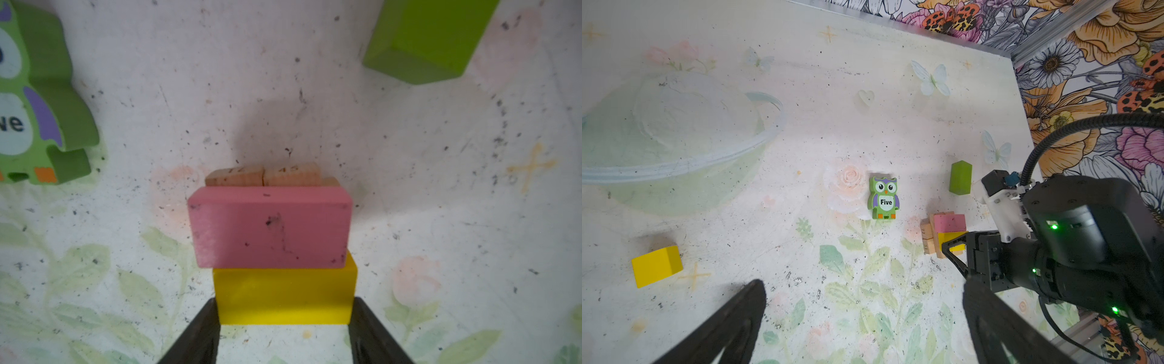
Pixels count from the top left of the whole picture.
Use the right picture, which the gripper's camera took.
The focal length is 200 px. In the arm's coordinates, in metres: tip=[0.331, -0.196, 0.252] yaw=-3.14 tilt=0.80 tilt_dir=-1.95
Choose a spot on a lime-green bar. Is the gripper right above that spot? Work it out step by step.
Lime-green bar: at (960, 178)
Spot straight below the gripper: (805, 252)
Gap right in the image ≈ 0.295 m
Gap up in the image ≈ 0.128 m
Image right, in the arm's axes = (cos(yaw), sin(yaw)) = (cos(-3.14), sin(-3.14)) = (-1.000, -0.002)
Image up, in the arm's axes = (-sin(yaw), cos(yaw)) = (0.002, -1.000)
Move = gap right × image right + gap up × image up = 0.295 × (-1.000, -0.002) + 0.128 × (0.002, -1.000) = (-0.295, -0.129) m
Target = tip + move = (0.331, -0.196) + (-0.295, -0.129) = (0.036, -0.325) m
Length of the move = √((-0.295)² + (-0.129)²) = 0.322 m
Lined up (within 0.02 m)? 0.322 ≥ 0.02, so no
